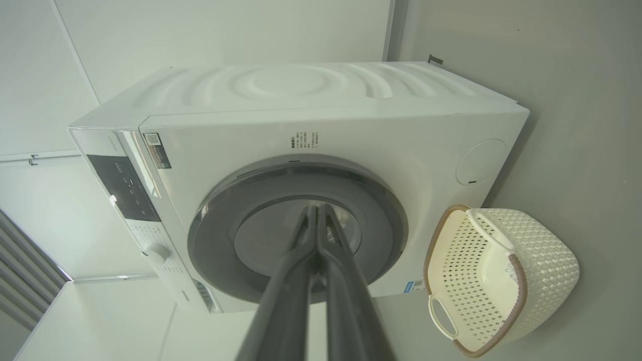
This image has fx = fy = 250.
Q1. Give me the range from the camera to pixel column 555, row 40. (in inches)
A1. 15.8 in

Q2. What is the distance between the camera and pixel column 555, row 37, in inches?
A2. 15.8 in

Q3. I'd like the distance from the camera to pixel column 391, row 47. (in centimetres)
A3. 91.2 cm

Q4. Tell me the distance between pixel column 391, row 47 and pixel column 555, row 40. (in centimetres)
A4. 58.5 cm

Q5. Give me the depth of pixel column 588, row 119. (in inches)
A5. 14.2 in

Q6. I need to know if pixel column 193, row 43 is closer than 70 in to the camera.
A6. yes

